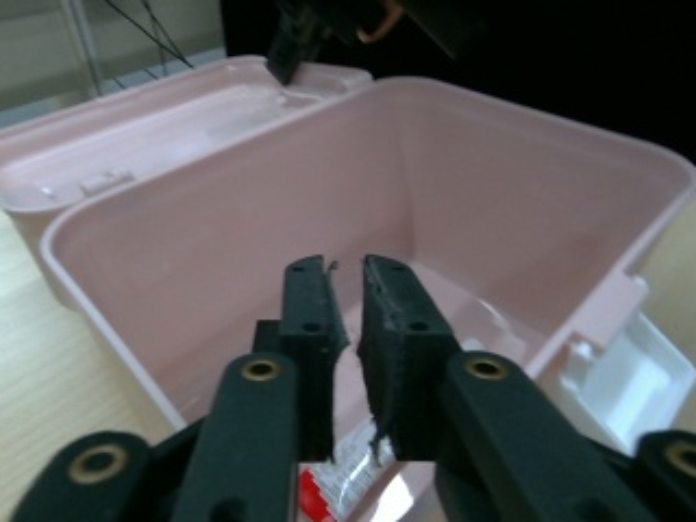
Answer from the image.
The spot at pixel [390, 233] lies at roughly 32.7cm from the camera.
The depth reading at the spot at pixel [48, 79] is 128.9cm.
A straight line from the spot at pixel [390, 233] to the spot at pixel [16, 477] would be 25.3cm long.
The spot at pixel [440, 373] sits 7.5cm from the camera.
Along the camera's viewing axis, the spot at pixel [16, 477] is 21.3cm out.
